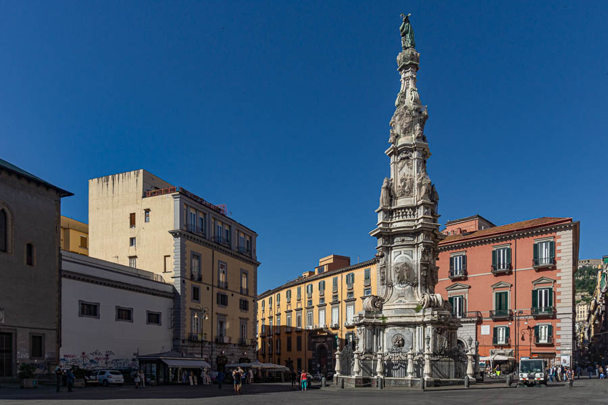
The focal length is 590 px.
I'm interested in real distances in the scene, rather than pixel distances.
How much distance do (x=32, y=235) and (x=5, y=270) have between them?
3.20m

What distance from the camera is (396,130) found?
3684 cm

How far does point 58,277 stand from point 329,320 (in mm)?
42544

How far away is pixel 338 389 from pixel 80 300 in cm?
1975

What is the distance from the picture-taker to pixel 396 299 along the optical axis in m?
33.6

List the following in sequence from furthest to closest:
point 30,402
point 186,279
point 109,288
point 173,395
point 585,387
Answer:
point 186,279 → point 109,288 → point 585,387 → point 173,395 → point 30,402

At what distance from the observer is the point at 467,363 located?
106 feet

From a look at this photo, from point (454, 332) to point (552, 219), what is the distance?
86.5 feet

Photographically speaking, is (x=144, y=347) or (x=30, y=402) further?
(x=144, y=347)

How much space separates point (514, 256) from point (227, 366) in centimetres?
2774

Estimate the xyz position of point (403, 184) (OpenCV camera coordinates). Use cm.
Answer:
(598, -108, 3569)

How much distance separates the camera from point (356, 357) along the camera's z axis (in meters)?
32.1

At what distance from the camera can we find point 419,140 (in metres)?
35.6

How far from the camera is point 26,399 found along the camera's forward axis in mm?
23484

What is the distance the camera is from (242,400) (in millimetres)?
25469

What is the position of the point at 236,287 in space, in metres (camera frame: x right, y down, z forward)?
(-7.00, 8.89, 61.84)

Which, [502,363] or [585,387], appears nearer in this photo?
[585,387]

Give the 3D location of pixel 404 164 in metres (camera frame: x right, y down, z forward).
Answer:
(6.12, -2.31, 36.00)

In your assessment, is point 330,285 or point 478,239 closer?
point 478,239

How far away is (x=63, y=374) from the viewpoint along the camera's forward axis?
35906mm

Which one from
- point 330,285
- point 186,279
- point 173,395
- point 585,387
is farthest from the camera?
point 330,285

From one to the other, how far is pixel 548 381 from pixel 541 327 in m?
8.50

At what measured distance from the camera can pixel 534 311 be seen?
2036 inches
